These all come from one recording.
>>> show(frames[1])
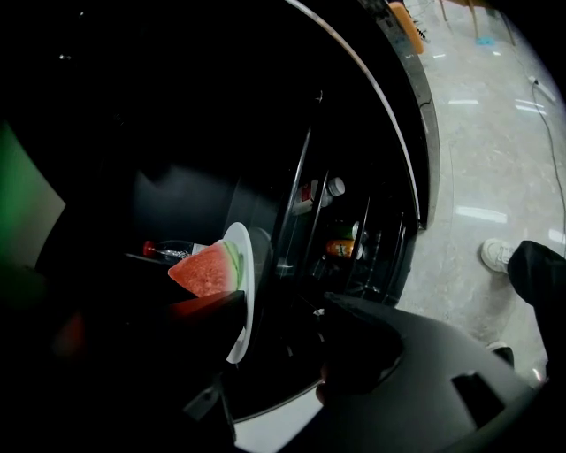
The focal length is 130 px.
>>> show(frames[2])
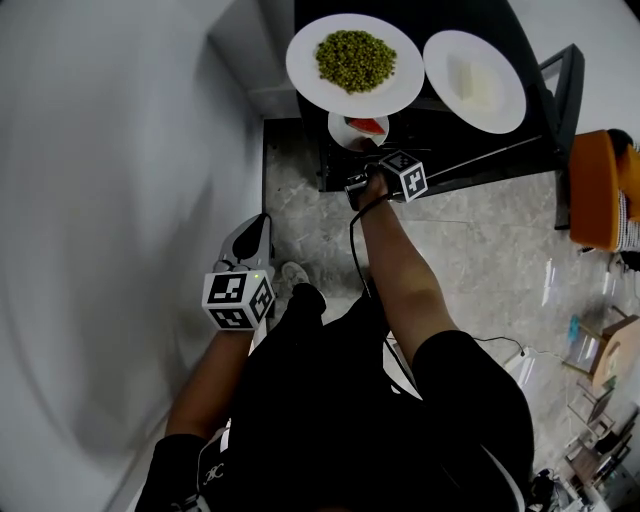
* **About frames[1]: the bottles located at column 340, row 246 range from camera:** 391 millimetres
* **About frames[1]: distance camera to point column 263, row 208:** 346 millimetres
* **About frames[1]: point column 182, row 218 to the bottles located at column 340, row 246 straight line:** 428 millimetres
